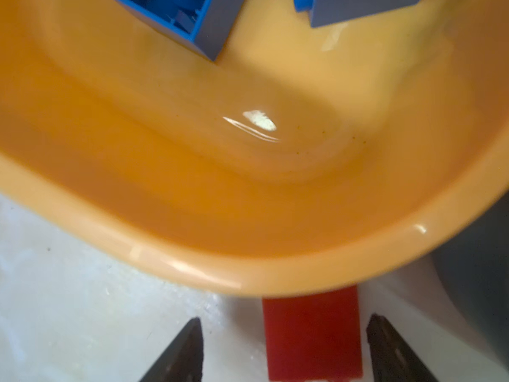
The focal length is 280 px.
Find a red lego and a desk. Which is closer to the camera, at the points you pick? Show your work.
Red lego: pixel (312, 335), depth ≈ 9.3 cm
Desk: pixel (7, 325), depth ≈ 11.7 cm
Compare the depths: 9.3 < 11.7
Answer: red lego
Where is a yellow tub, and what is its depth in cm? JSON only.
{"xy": [271, 276], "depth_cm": 4.2}
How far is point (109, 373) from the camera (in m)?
0.115
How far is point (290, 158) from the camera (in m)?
0.102
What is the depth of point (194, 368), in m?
0.085
